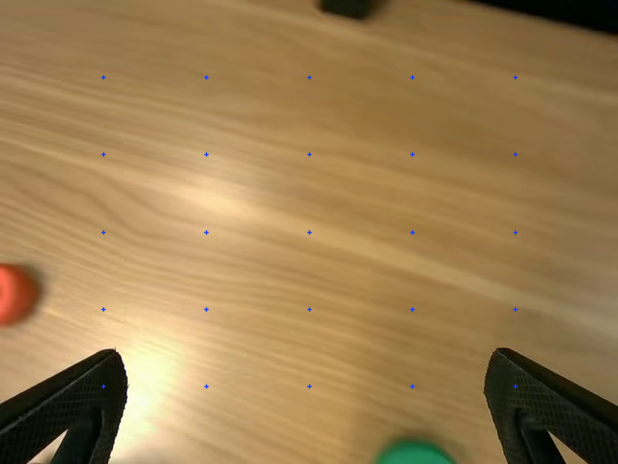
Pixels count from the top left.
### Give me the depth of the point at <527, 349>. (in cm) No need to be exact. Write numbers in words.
twenty-four centimetres

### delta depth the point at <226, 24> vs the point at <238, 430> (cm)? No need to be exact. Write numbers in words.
nine centimetres

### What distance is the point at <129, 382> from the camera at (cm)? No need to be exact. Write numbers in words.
twenty-five centimetres

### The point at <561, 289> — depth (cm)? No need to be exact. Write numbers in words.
twenty-five centimetres

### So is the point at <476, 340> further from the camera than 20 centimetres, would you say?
yes

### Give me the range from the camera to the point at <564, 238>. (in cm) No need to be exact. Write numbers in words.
twenty-six centimetres

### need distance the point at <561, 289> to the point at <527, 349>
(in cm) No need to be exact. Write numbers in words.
five centimetres

